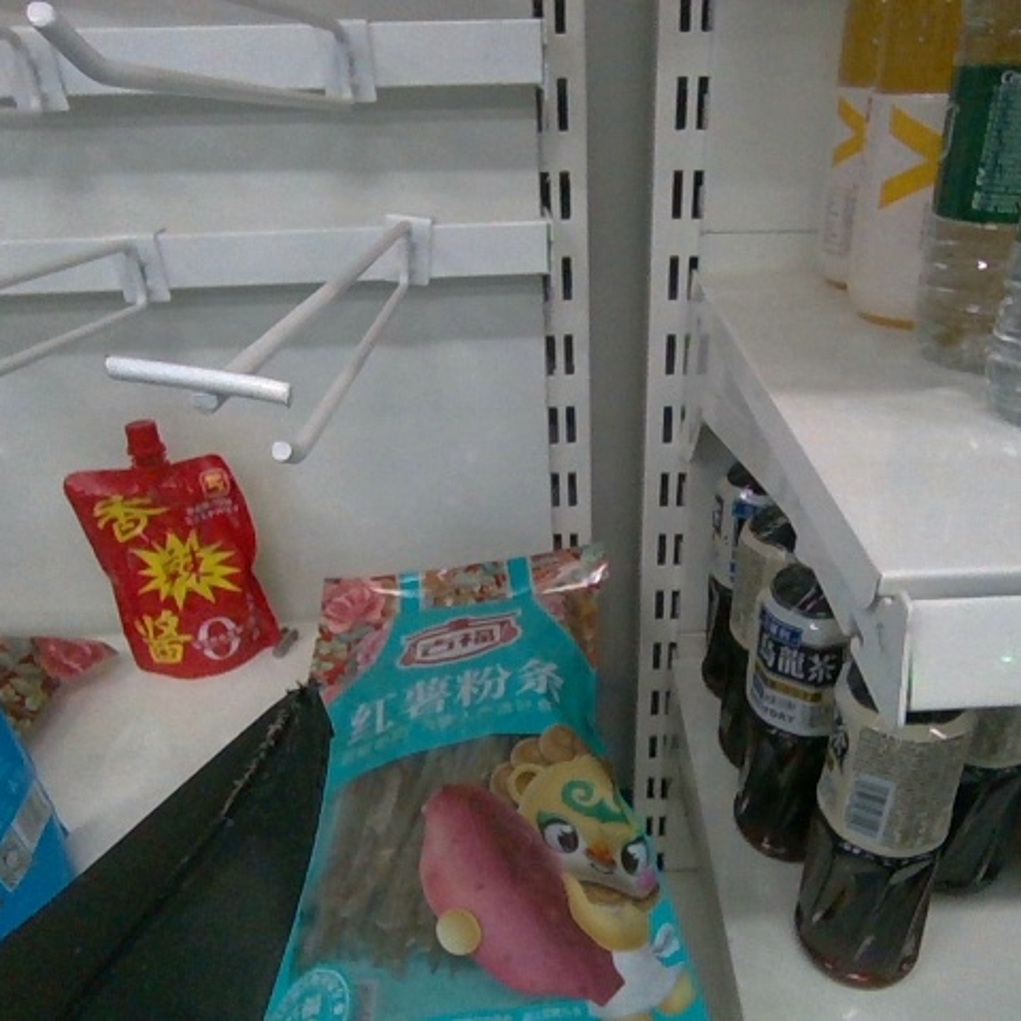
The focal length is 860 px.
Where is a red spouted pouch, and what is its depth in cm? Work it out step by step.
Location: (169, 530)
Opposite edges: (109, 575), (250, 516)
Size in the image = √((250 - 109)² + (575 - 516)²) = 153 px
Actual size ≈ 9.3 cm
Depth = focal length · actual size / size in the image = 860 · 9.3 / 153 = 52.3 cm
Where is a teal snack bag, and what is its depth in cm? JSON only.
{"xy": [481, 888], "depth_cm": 36.6}
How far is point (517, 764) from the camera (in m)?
0.43
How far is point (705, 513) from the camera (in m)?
0.62
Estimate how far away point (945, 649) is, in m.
0.22
